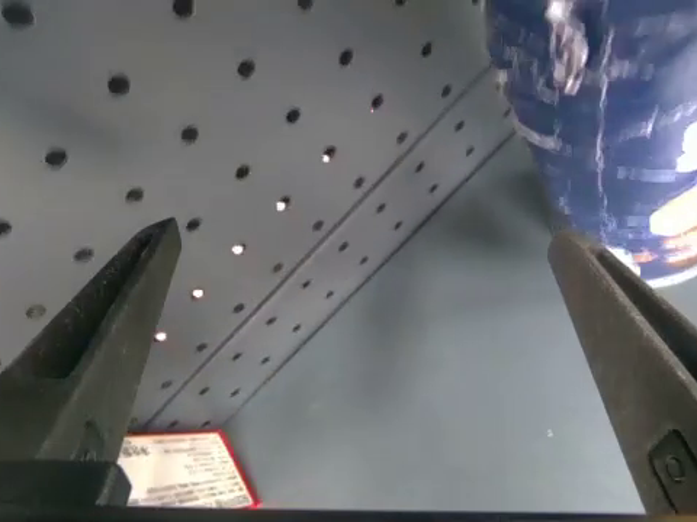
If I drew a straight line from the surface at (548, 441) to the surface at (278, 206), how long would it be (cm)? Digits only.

14.5

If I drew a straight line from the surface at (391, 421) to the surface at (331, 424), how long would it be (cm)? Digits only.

3.1

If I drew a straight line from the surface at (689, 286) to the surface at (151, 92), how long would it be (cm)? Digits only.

20.6

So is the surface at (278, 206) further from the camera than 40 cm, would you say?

No.

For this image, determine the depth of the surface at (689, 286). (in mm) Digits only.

193

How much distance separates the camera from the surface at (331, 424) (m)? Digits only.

0.236

